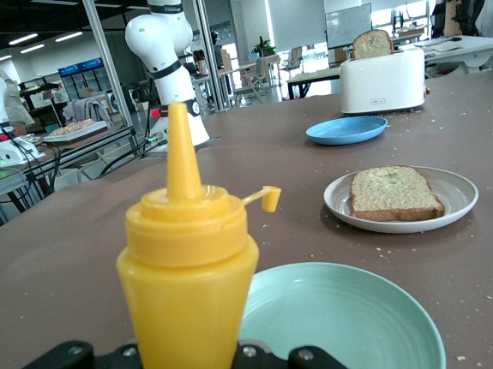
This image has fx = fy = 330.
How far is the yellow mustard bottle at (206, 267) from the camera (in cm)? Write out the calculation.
Actual size ≈ 3.7 cm
Opposite edges: (126, 246), (251, 279)
Size in the image = sqrt((251 - 126)^2 + (279 - 246)^2) = 129 px
Depth = focal length * actual size / size in the image = 330 * 3.7 / 129 = 9.5 cm
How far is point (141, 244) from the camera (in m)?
0.09
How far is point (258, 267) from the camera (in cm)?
42.2
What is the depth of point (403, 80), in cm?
92.3
